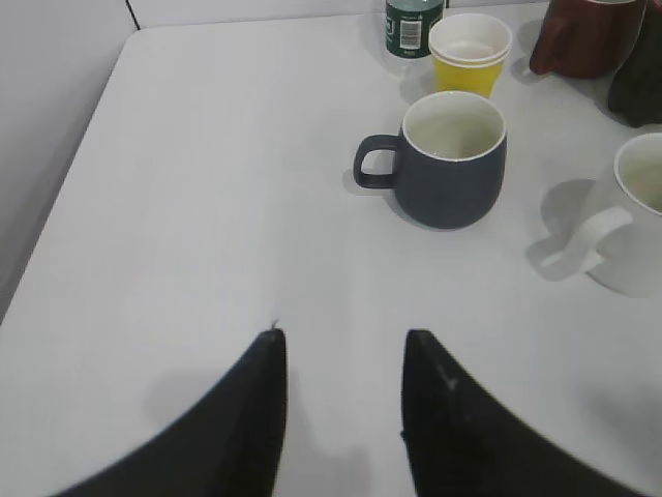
lateral correction for the black mug at (445, 180)	right
the black mug at (445, 180) along-axis offset from the jaw tips	26.4 cm
TCP to the cup at (614, 243) along tool axis	22.7 cm
lateral gap from the gripper to the cup at (614, 243)	19.0 cm right
